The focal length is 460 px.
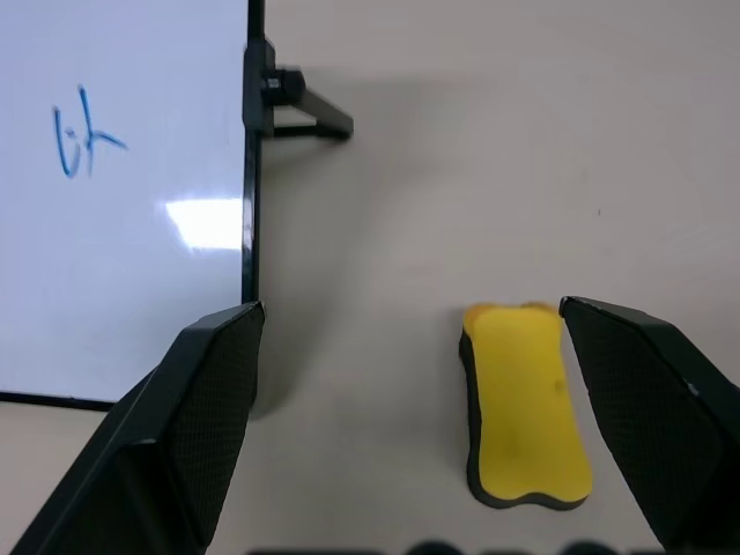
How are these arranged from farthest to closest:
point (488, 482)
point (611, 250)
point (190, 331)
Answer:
point (611, 250) > point (488, 482) > point (190, 331)

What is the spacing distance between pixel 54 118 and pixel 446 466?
0.713ft

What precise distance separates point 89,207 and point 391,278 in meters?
0.14

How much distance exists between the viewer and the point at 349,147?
255mm

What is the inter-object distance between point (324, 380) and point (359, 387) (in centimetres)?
1.5

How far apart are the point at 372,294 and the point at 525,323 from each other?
0.231 feet

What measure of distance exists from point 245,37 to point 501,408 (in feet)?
0.57

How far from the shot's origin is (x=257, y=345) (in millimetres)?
101

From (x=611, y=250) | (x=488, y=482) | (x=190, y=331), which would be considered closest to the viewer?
(x=190, y=331)

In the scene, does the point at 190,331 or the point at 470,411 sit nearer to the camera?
the point at 190,331

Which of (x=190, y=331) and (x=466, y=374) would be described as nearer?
(x=190, y=331)

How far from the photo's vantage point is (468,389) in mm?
187

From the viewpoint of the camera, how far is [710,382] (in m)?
0.07

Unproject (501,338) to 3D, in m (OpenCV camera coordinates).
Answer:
(0.055, 0.024, 0.182)

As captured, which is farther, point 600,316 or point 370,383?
point 370,383

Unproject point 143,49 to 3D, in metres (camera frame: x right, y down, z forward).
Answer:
(-0.091, -0.094, 0.186)

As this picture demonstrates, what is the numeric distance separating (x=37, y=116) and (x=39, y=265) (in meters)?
0.06

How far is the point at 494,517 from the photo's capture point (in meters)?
0.16

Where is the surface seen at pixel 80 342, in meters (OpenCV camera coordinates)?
(-0.122, 0.028, 0.195)

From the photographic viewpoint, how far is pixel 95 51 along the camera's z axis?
0.19 metres

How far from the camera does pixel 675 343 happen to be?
0.238ft

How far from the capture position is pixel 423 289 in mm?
216

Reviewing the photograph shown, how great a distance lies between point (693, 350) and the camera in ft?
0.23
